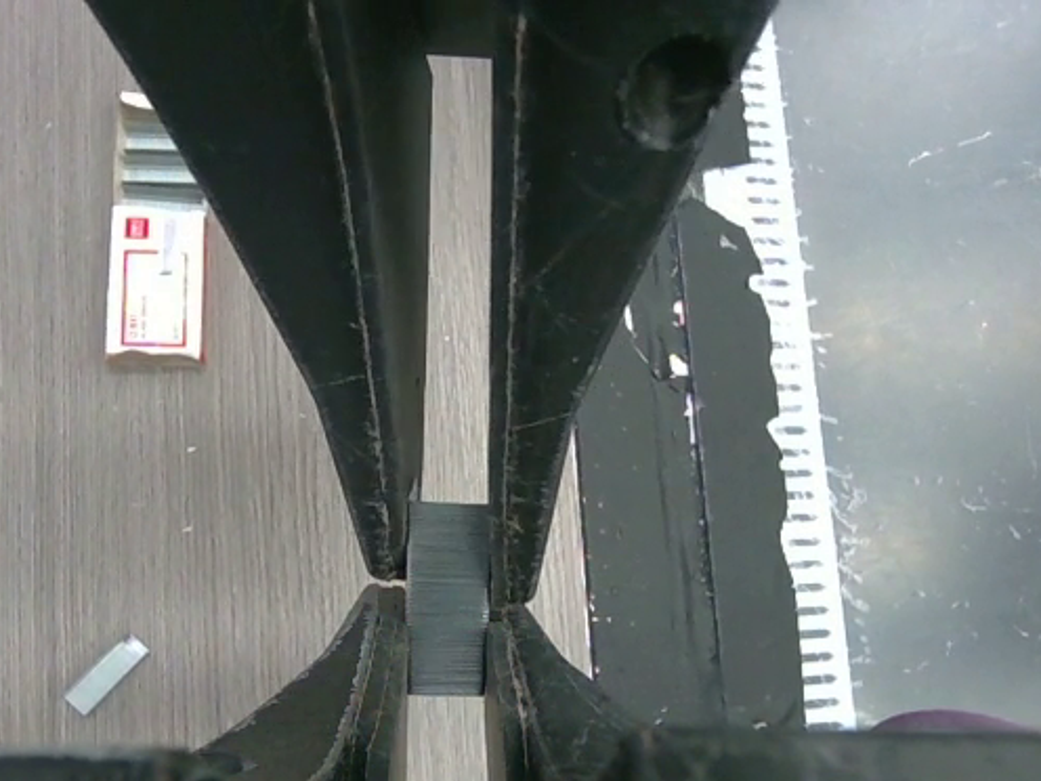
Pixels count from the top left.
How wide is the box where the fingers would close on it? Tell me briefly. The box has a width of 1.5 inches.
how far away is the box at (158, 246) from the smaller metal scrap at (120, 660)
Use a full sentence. In the real scene, the smaller metal scrap at (120, 660) and the box at (158, 246) are separated by 6.9 inches, point to point.
